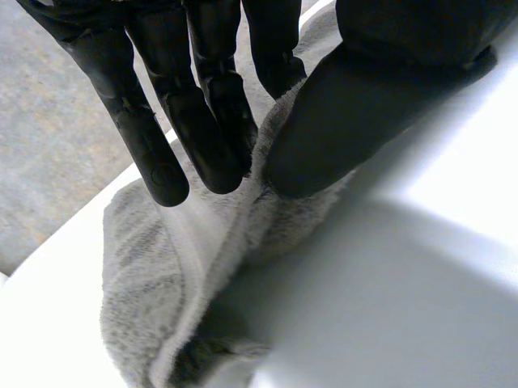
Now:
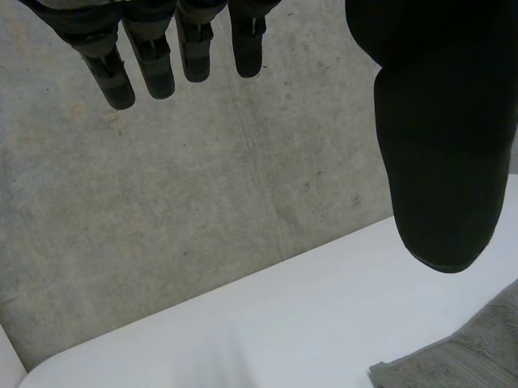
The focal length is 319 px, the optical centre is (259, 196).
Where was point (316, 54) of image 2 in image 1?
out of view
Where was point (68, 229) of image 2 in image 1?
out of view
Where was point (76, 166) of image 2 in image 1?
out of view
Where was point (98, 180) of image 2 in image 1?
out of view
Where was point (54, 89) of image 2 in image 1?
out of view
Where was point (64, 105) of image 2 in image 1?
out of view
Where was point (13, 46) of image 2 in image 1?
out of view
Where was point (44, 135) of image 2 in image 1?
out of view
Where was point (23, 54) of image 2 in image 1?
out of view
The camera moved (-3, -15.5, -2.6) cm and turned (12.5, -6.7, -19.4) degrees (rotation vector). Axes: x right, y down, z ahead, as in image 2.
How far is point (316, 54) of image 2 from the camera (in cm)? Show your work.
In image 1: out of view, so can't triangulate
Depth ≈ 68.6 cm
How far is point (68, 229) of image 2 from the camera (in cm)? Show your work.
In image 1: out of view, so can't triangulate
Depth ≈ 62.3 cm
